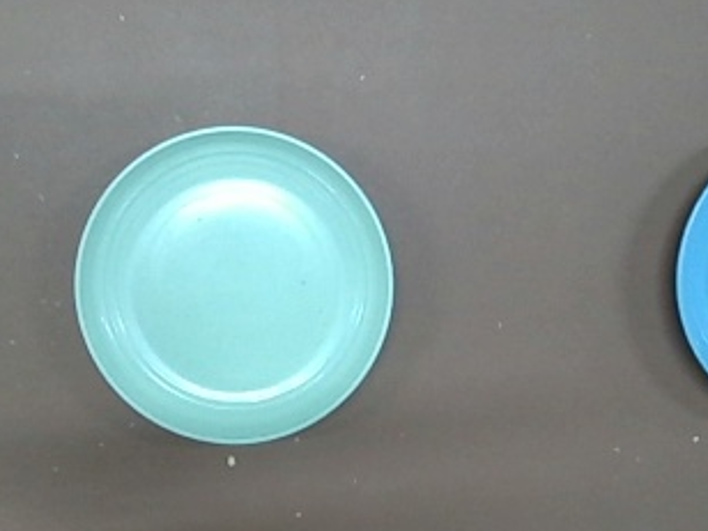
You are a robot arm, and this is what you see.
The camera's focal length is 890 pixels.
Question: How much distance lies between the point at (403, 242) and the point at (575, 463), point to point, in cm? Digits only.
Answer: 18.9

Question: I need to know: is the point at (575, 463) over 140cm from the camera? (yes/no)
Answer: no

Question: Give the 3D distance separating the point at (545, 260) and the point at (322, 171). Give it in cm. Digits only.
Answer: 15.9

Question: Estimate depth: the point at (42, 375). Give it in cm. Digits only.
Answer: 56.3

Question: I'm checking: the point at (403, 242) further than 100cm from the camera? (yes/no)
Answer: no

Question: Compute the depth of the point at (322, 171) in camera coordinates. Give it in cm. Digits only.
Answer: 55.4

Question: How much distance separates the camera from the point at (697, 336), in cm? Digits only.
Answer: 58.6

